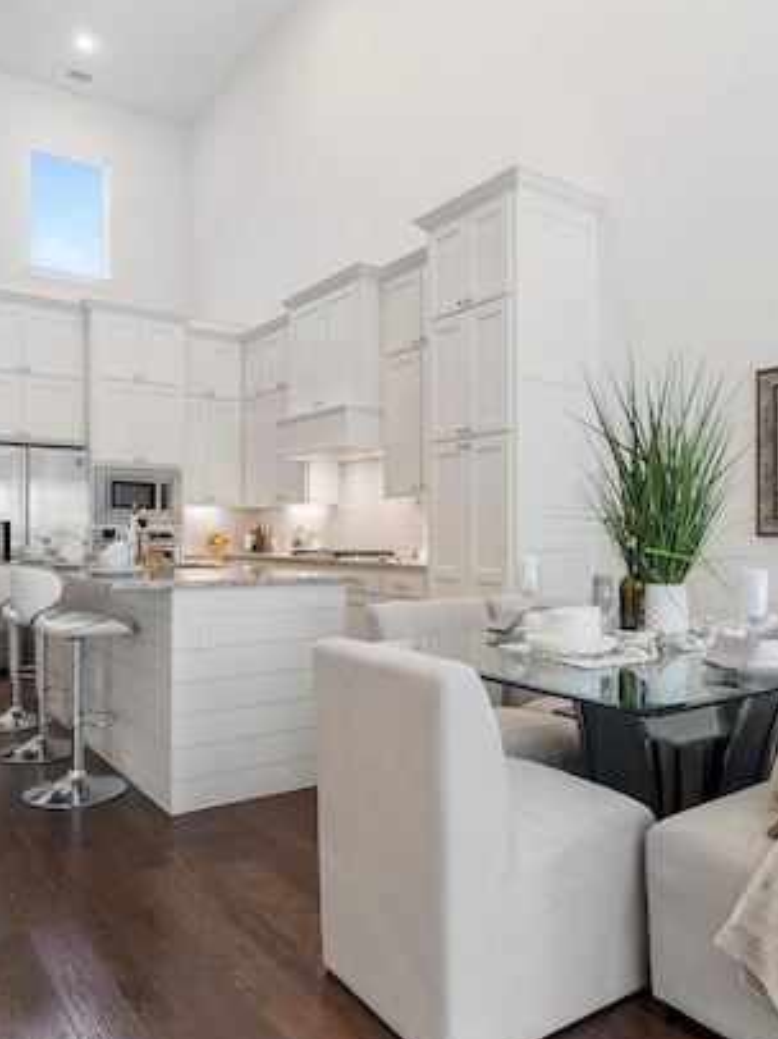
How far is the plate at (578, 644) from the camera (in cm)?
205.9
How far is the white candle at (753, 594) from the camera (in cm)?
249.4
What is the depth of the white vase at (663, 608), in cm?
241.4
